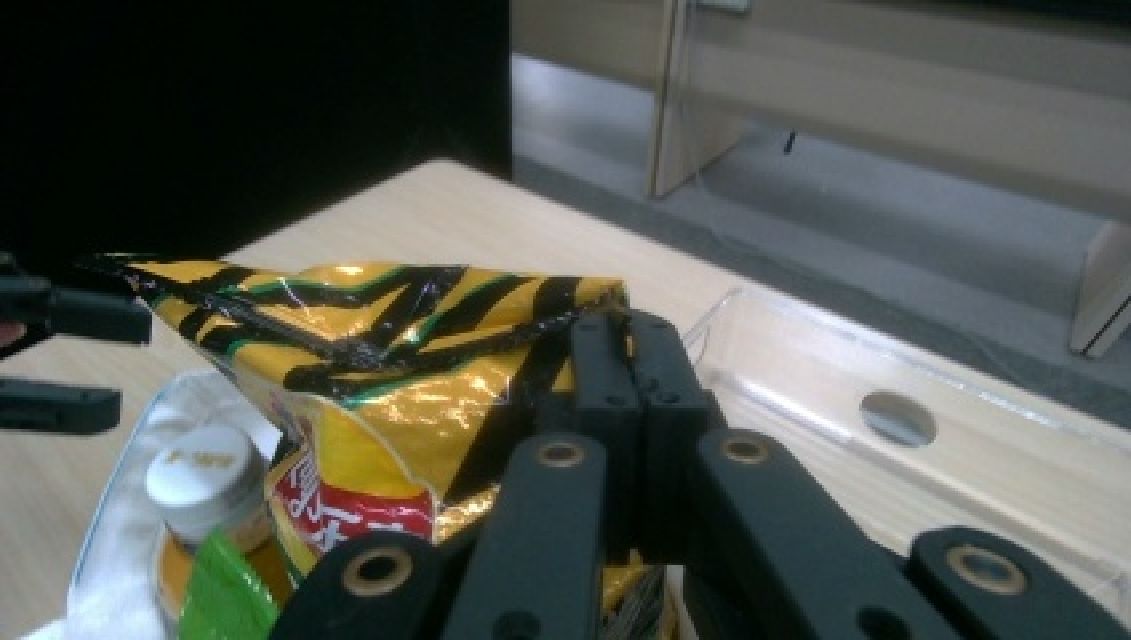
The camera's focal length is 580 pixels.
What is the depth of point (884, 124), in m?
1.369
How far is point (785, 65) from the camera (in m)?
1.430
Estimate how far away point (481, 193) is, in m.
0.624
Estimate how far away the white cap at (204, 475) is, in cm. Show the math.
Actual size ≈ 3.2 cm
Endpoints: (181, 436), (235, 525)
Size in pixels = √((235 - 181)² + (525 - 436)²) = 104 px
Distance from the camera = focal length · actual size / size in pixels = 580 · 3.2 / 104 = 17.8 cm
